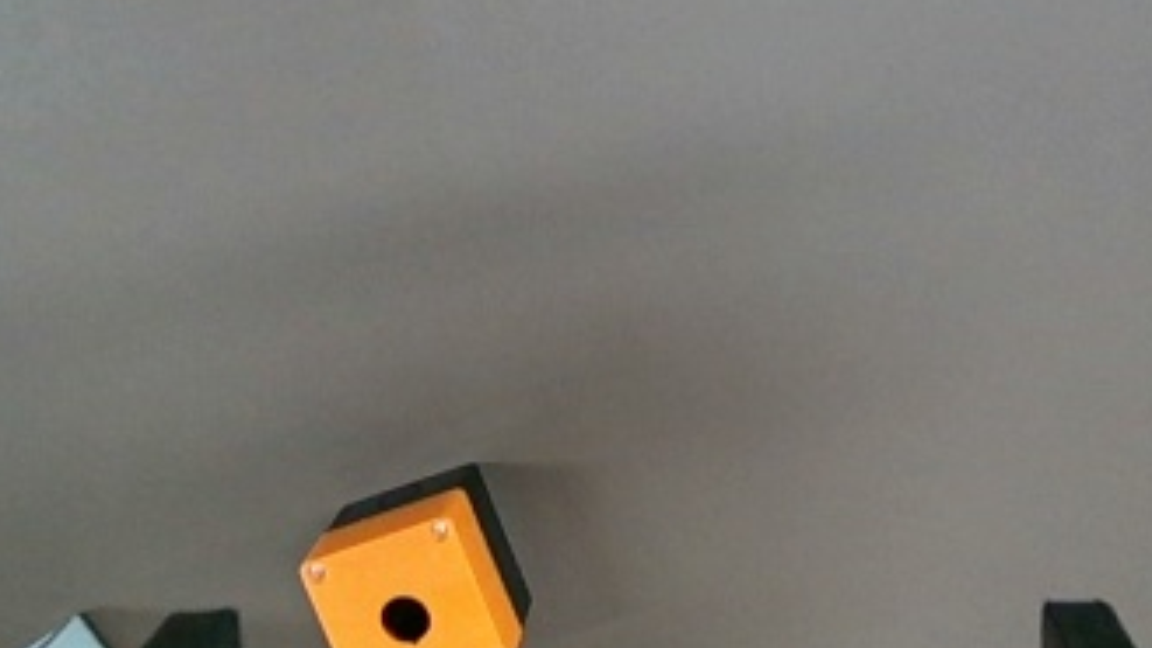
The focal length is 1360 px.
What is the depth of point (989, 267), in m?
0.633
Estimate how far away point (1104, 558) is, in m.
0.654
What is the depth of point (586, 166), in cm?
62.9
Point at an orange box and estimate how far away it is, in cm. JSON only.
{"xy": [414, 593], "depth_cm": 59.6}
